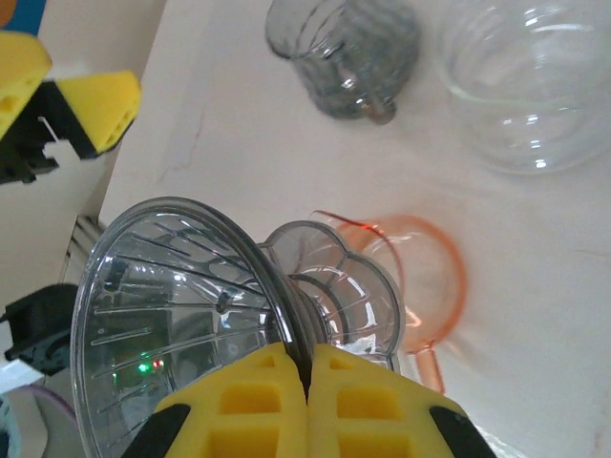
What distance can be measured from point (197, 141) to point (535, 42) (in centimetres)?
37.6

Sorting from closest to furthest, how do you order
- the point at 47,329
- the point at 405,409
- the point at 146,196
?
the point at 405,409
the point at 47,329
the point at 146,196

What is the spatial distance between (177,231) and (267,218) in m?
0.261

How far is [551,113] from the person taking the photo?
244 mm

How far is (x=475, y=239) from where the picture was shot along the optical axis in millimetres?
265

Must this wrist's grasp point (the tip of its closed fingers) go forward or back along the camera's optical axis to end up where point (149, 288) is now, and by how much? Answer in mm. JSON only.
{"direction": "forward", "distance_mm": 52}

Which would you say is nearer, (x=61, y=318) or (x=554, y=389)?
(x=554, y=389)

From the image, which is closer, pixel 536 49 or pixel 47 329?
pixel 536 49

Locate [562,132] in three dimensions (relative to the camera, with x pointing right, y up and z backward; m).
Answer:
(0.167, 0.062, -0.239)

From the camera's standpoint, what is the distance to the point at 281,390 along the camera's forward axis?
6.9 centimetres

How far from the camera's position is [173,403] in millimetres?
64

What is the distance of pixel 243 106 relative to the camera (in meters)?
0.438

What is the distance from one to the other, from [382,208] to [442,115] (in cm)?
8.6

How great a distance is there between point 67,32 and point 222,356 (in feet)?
2.120

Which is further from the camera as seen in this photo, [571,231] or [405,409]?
[571,231]

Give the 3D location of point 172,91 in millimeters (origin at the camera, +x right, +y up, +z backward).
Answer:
(-190, 200, -540)

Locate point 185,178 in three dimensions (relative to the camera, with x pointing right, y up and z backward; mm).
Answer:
(-154, 66, -490)

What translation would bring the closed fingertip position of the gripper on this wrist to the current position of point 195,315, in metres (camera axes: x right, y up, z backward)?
(-0.045, -0.001, -0.056)

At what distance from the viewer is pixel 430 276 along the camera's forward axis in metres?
0.280

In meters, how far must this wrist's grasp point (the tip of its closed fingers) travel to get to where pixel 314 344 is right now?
0.010

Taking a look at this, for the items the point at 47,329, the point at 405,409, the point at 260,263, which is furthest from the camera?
the point at 47,329

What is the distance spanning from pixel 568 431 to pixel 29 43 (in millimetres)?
354

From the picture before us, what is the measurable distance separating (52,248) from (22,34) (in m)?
0.616

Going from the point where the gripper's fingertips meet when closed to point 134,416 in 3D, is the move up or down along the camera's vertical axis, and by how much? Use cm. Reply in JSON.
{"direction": "down", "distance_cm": 4.0}

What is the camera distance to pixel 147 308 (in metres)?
0.149

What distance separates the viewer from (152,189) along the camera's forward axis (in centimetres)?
53.9

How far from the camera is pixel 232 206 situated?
427 millimetres
